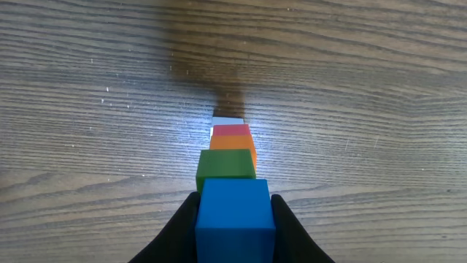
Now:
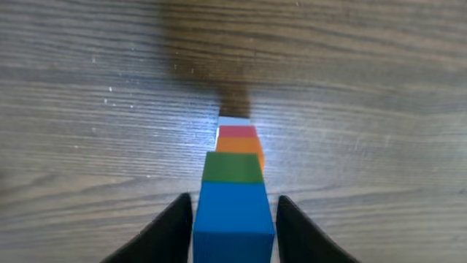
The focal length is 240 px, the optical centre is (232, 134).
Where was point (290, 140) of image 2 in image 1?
[282, 140]
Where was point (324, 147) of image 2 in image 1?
[315, 147]
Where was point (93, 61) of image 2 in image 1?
[91, 61]
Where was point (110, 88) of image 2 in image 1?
[107, 88]
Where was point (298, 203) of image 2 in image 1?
[289, 202]
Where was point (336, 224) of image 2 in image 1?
[327, 223]
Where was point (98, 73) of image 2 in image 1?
[95, 73]
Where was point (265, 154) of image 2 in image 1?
[258, 154]
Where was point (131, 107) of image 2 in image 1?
[128, 106]
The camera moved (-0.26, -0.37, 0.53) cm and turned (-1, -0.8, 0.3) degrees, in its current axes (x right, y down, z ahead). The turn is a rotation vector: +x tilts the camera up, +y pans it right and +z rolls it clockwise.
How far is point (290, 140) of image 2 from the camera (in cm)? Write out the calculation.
Same point in image 1: (282, 140)
Lens distortion: small
With the camera's turn undone = (282, 140) rotated by (1, 0.8, -0.3) degrees = (286, 136)
Disparity in x = 286 − 290 = -4 px, too small to triangulate
Depth by eye ≈ 20.3 cm
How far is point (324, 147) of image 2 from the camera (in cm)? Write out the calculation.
Same point in image 1: (315, 147)
Lens distortion: small
With the camera's turn undone = (315, 147) rotated by (1, 0.8, -0.3) degrees = (319, 142)
Disparity in x = 319 − 324 = -5 px, too small to triangulate
Depth by eye ≈ 20.6 cm
